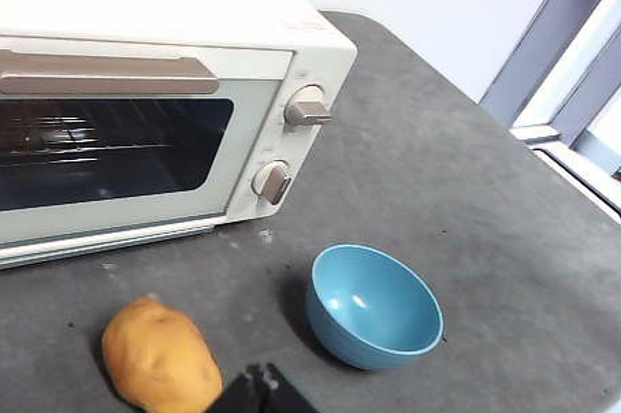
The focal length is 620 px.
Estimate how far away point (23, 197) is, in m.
0.413
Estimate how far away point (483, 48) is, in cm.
152.9
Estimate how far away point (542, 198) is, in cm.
89.2
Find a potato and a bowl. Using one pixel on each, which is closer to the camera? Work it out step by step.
Potato: pixel (162, 358), depth ≈ 39.6 cm
Bowl: pixel (374, 307), depth ≈ 56.0 cm
Comparison: 39.6 < 56.0
Answer: potato
